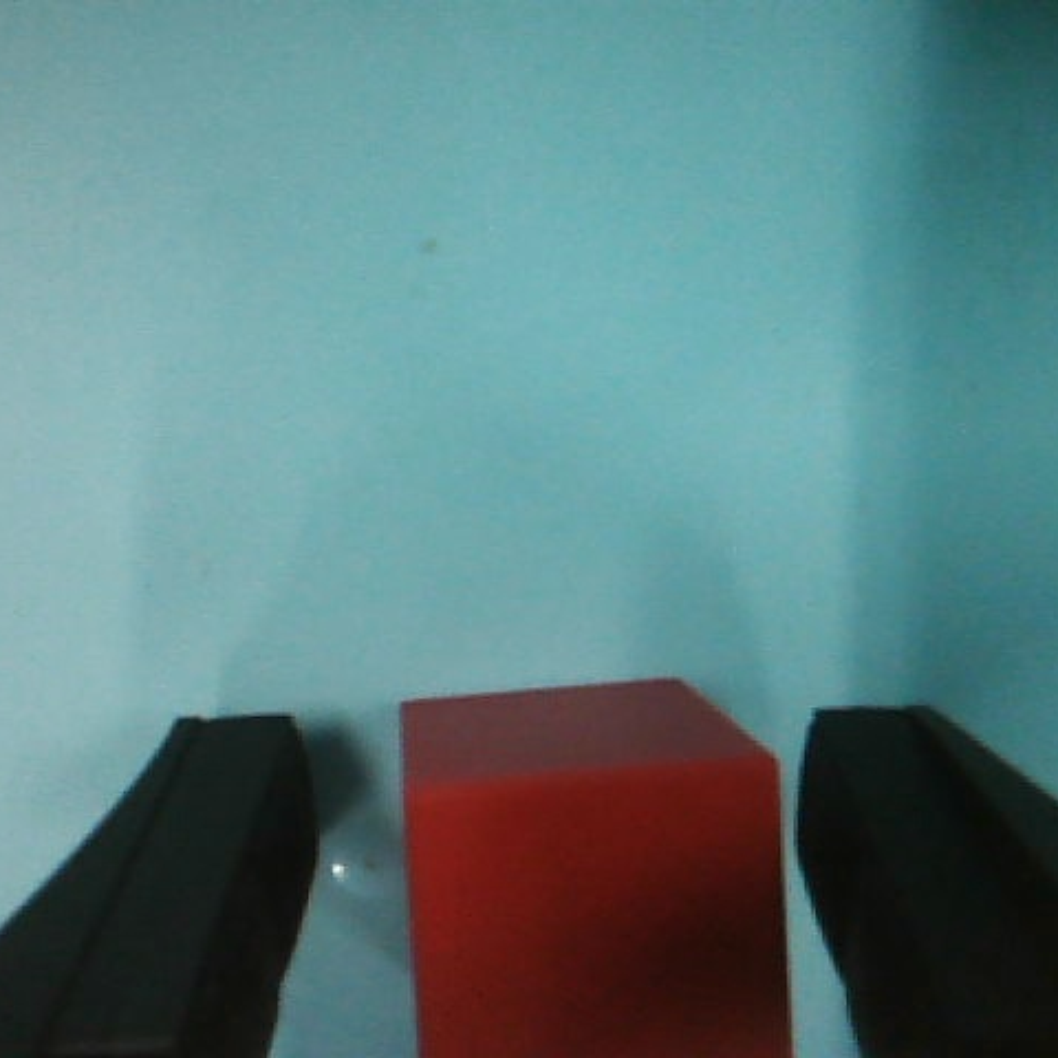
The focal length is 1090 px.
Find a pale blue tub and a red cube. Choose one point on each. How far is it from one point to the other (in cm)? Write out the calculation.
Pale blue tub: at (501, 331), depth ≈ 14.7 cm
Red cube: at (598, 884), depth ≈ 11.3 cm
Gap across the image ≈ 6.3 cm
Depth gap = 14.7 - 11.3 = 3.4 cm
Total distance = sqrt(gap across the image^2 + depth gap^2) = sqrt(6.3^2 + 3.4^2) = 7.2 cm
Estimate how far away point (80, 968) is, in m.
0.076
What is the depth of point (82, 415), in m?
0.139
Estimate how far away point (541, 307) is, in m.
0.148
